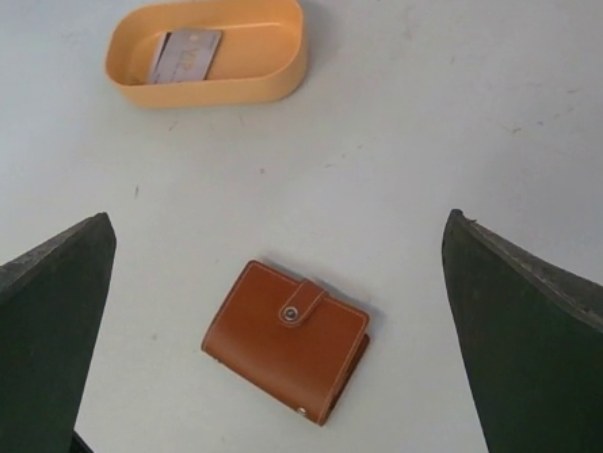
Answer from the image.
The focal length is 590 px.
Q1. For my lab report, what is the width of the card holder at [287, 337]? Answer in a sentence.
A1. The real width of the card holder at [287, 337] is roughly 10.5 centimetres.

Q2. What's farther from the viewpoint: the card holder at [287, 337] or the yellow tray at [255, 73]? Answer in a sentence.
A2. In terms of distance to the camera, between the card holder at [287, 337] and the yellow tray at [255, 73] the larger belongs to the yellow tray.

Q3. What is the true 3D distance from the card holder at [287, 337] to the yellow tray at [255, 73]? Answer in a sentence.
A3. Measured in 3D, the distance from the card holder at [287, 337] to the yellow tray at [255, 73] is 25.1 centimetres.

